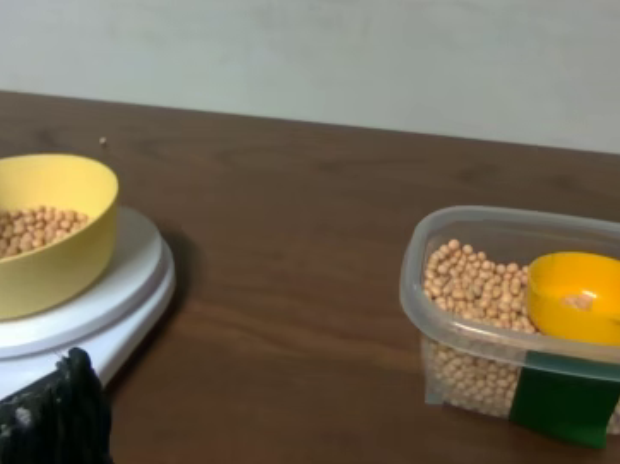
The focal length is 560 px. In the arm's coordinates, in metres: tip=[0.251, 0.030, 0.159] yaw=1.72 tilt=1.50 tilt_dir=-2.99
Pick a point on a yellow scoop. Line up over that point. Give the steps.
Yellow scoop: at (591, 302)
Where the gripper would land: below the image
Gap right in the image ≈ 0.121 m
Gap up in the image ≈ 0.170 m
Image right, in the arm's axes = (cos(yaw), sin(yaw)) = (cos(1.72), sin(1.72)) = (-0.149, 0.989)
Image up, in the arm's axes = (-sin(yaw), cos(yaw)) = (-0.989, -0.149)
Move = gap right · image right + gap up · image up = 0.121 · (-0.149, 0.989) + 0.170 · (-0.989, -0.149) = (-0.186, 0.094) m
New position = tip + move = (0.251, 0.030) + (-0.186, 0.094) = (0.065, 0.124) m
Length of the move = √((-0.186)² + 0.094²) = 0.208 m
Already lined up (within 0.02 m)? 0.208 ≥ 0.02, so no
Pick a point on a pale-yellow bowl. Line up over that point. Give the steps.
Pale-yellow bowl: at (2, 288)
Where the gripper would land: below the image
Gap right in the image ≈ -0.178 m
Gap up in the image ≈ 0.150 m
Image right, in the arm's axes = (cos(yaw), sin(yaw)) = (cos(1.72), sin(1.72)) = (-0.149, 0.989)
Image up, in the arm's axes = (-sin(yaw), cos(yaw)) = (-0.989, -0.149)
Move = gap right · image right + gap up · image up = -0.178 · (-0.149, 0.989) + 0.150 · (-0.989, -0.149) = (-0.122, -0.198) m
New position = tip + move = (0.251, 0.030) + (-0.122, -0.198) = (0.129, -0.168) m
Length of the move = √((-0.122)² + (-0.198)²) = 0.233 m
Already lined up (within 0.02 m)? 0.233 ≥ 0.02, so no
